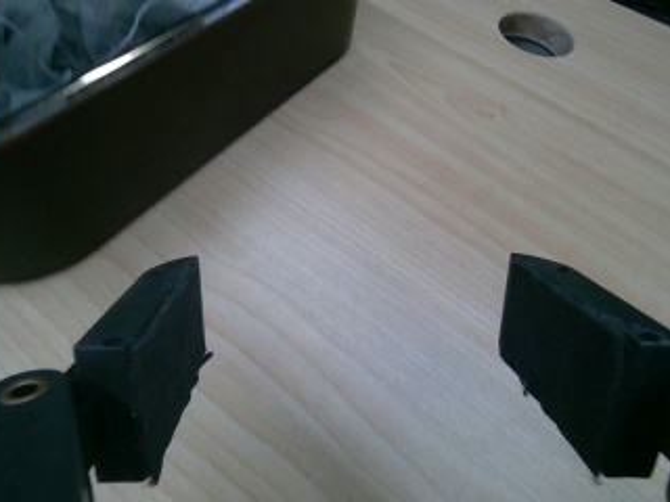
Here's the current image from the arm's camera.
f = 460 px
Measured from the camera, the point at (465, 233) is 20.6 centimetres away.
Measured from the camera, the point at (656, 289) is 20.4 centimetres away.
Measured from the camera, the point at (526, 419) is 16.5 centimetres away.
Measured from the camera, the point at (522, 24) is 31.6 centimetres away.
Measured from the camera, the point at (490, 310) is 18.6 centimetres away.
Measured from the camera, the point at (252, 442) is 14.7 centimetres away.
